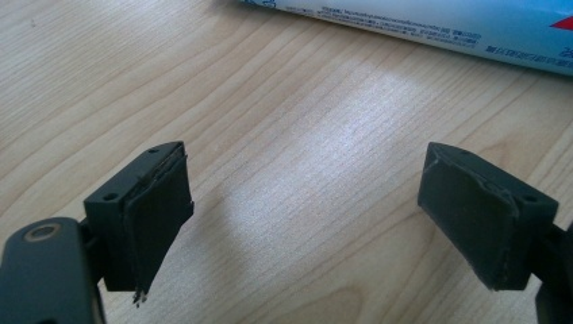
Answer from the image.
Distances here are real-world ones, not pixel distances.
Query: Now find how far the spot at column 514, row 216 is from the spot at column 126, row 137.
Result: 0.137 meters
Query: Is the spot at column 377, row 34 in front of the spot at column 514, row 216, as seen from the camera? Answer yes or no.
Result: no
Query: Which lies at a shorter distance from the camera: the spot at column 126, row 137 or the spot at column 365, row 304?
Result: the spot at column 365, row 304
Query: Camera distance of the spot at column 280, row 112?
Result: 0.127 meters
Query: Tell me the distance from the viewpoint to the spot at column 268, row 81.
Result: 0.134 meters
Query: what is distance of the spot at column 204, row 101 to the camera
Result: 0.132 meters
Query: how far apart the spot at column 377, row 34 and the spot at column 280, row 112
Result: 0.063 meters
